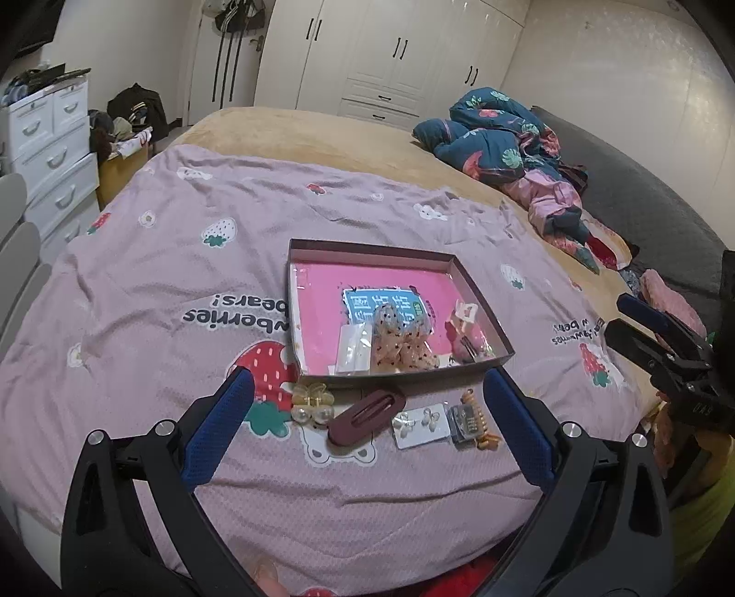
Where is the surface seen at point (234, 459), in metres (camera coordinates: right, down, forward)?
(-0.121, 0.152, 0.206)

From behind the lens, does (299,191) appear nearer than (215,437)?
No

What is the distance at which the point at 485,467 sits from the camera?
0.861ft

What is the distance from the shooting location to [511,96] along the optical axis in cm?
208.8

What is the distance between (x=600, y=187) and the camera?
124.2cm

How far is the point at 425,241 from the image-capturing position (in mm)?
564

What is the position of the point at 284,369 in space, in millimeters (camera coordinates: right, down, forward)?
(-92, 86, 299)

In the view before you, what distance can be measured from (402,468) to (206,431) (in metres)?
0.239

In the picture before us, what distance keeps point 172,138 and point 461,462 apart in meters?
3.221

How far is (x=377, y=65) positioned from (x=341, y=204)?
7.634 ft

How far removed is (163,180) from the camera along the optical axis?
1.539 ft

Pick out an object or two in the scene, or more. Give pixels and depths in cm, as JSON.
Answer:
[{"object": "dotted bow", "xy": [399, 342], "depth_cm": 32.9}, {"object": "crumpled blue floral quilt", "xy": [500, 138], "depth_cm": 109.2}, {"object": "pink floor", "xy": [440, 288], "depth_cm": 48.7}, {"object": "earring card", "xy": [420, 425], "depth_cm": 28.0}, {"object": "maroon hair clip", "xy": [366, 416], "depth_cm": 26.8}]

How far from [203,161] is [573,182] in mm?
1953

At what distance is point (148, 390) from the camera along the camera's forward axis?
0.713 feet

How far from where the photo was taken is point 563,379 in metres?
0.387

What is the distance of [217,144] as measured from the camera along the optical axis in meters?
0.729

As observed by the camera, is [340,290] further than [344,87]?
No

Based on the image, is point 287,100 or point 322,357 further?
point 287,100
